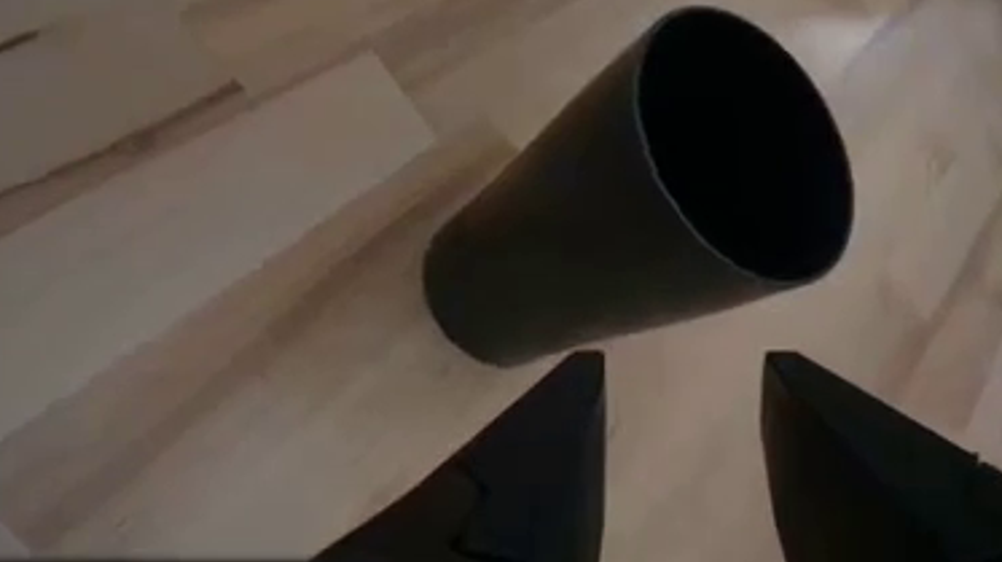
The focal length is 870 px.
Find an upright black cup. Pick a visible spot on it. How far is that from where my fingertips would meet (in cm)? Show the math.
Where the fingertips would meet: pixel (691, 397), depth ≈ 11.0 cm
Upright black cup: pixel (646, 194), depth ≈ 20.0 cm
Forward = object depth - fingertip depth = 20.0 - 11.0 = 9.0 cm
Right of the fingertips ≈ -0.2 cm
Down from the fingertips ≈ -3.1 cm
Distance = √(forward² + right² + down²) = √(9.0² + (-0.2)² + (-3.1)²) = 9.5 cm
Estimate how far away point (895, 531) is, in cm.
6.6
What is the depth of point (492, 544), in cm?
6.0
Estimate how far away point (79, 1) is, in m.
0.26
